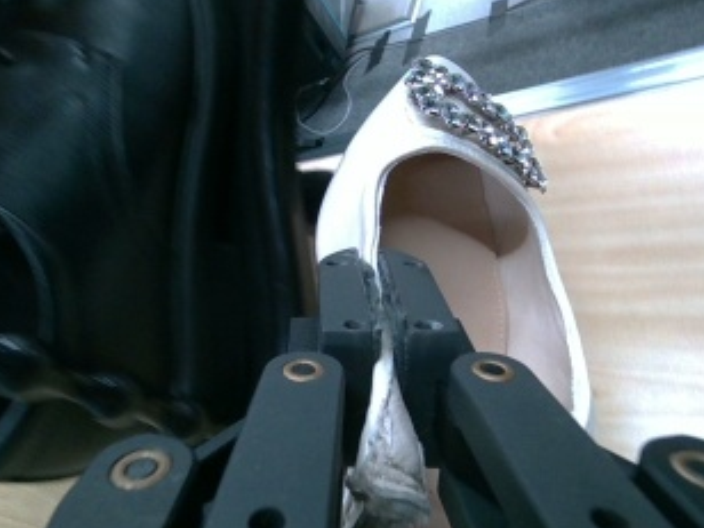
Prompt: How far does the surface at (693, 252) lie from the point of view of this shot?
1. 0.251 metres
2. 0.390 metres
3. 0.104 metres
4. 0.162 metres
Response: 1.

Prompt: What's the depth to the cream high-heeled shoe at (485, 252)?
1. 0.283 metres
2. 0.189 metres
Response: 2.

Prompt: which one closer to camera, the surface at (691, 419) or the surface at (12, 497)?
1. the surface at (691, 419)
2. the surface at (12, 497)
Response: 1.

Prompt: Which sits closer to the camera, the surface at (362, 30) or the surface at (273, 193), in this frame?
1. the surface at (362, 30)
2. the surface at (273, 193)
Response: 2.

Prompt: Which is closest to the camera between the surface at (522, 60) and the surface at (334, 248)?
1. the surface at (334, 248)
2. the surface at (522, 60)
Response: 1.

Prompt: what is distance between the surface at (12, 497) and the cream high-heeled shoe at (485, 252)
1. 0.233 metres
2. 0.489 metres
Response: 2.

